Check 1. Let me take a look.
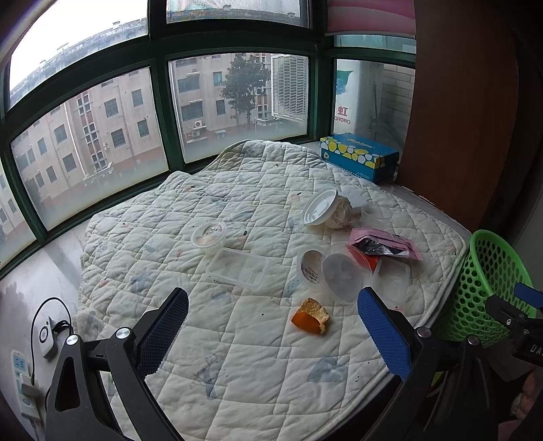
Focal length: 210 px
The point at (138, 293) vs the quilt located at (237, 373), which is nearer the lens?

Measured from the camera, the closer of the point at (138, 293) and the quilt located at (237, 373) is the quilt located at (237, 373).

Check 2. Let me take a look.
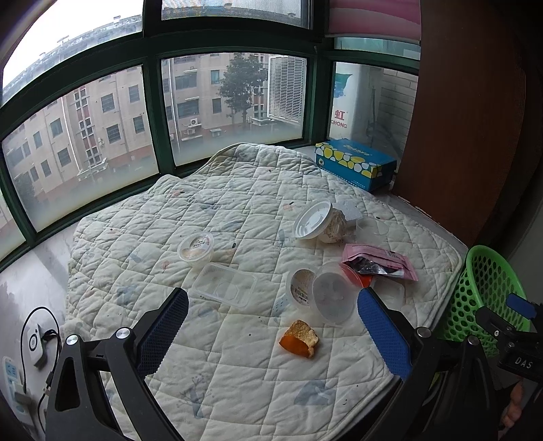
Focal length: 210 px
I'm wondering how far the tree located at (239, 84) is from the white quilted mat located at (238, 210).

The Euclidean distance from the white quilted mat located at (238, 210) to the tree located at (239, 84) measures 47.3 centimeters.

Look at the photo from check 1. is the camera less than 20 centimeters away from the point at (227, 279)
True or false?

false

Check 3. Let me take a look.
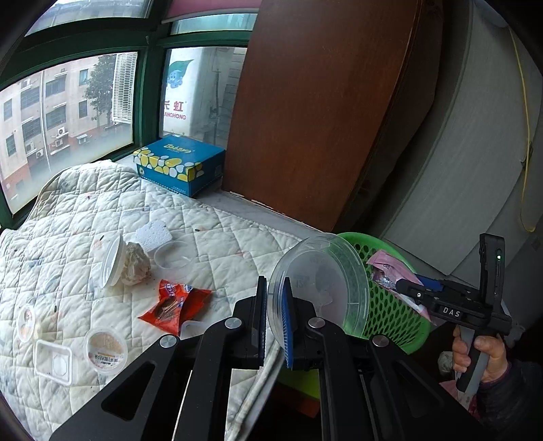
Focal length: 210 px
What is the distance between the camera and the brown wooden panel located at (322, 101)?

The brown wooden panel located at (322, 101) has a depth from the camera of 32.9 centimeters.

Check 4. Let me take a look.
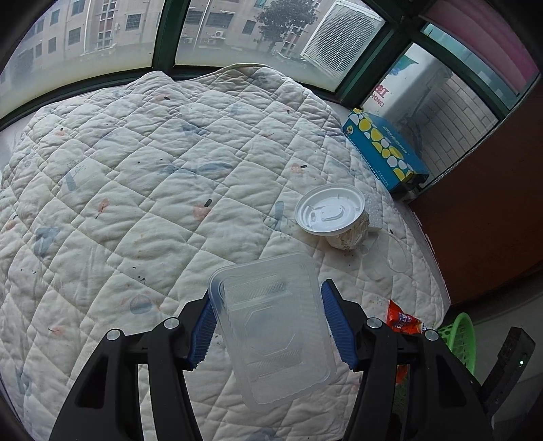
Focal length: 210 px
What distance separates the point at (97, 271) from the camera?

Seen from the camera, the point at (97, 271) lies at a depth of 15.9 centimeters.

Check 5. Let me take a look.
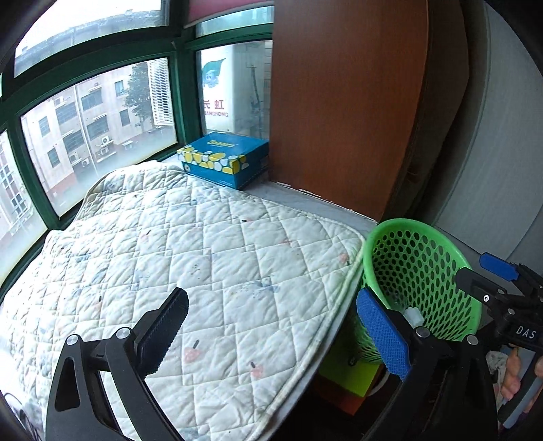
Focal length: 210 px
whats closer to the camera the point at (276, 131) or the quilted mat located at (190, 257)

When the point at (276, 131) and the quilted mat located at (190, 257) are compared by distance to the camera, the closer is the quilted mat located at (190, 257).

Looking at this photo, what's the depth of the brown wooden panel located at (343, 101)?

From where the picture was taken, the brown wooden panel located at (343, 101) is about 32.1 centimeters away.

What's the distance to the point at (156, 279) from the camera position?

From the lens, the point at (156, 279) is about 32.2 centimeters away.

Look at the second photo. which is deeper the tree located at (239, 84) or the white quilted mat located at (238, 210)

Depth comparison of the tree located at (239, 84) and the white quilted mat located at (238, 210): the farther is the tree.

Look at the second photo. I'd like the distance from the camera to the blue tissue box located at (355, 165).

Measured from the camera, the blue tissue box located at (355, 165) is 53.4 centimeters away.

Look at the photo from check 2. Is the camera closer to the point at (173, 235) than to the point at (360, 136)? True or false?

true

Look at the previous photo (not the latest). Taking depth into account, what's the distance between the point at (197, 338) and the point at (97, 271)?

The 3D distance between the point at (197, 338) and the point at (97, 271) comes to 17.4 centimeters.

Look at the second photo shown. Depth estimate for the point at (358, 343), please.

By my estimate, the point at (358, 343) is 24.3 centimeters from the camera.

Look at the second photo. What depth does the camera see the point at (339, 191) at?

Looking through the camera, the point at (339, 191) is about 54.1 centimeters away.

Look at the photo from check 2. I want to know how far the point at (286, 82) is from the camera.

The point at (286, 82) has a depth from the camera of 67.4 centimeters.

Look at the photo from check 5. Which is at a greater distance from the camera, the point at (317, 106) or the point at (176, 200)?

Between the point at (317, 106) and the point at (176, 200), the greater distance from the camera belongs to the point at (176, 200).

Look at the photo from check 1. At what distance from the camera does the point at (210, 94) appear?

The camera sees the point at (210, 94) at a depth of 57.5 centimeters.

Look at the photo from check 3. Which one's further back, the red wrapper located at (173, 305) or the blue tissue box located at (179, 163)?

Ranking the red wrapper located at (173, 305) and the blue tissue box located at (179, 163) by depth, the farther comes out as the blue tissue box.

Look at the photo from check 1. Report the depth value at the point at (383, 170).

The distance between the lens and the point at (383, 170) is 54.6 centimeters.

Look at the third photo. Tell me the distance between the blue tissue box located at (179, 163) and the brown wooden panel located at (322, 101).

Taking depth into account, the blue tissue box located at (179, 163) and the brown wooden panel located at (322, 101) are 34.2 centimeters apart.

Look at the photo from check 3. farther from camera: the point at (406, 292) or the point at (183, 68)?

As for the point at (406, 292) and the point at (183, 68), the farther away is the point at (183, 68).

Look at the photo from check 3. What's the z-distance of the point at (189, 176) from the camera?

From where the picture was taken, the point at (189, 176) is about 43.7 centimeters away.

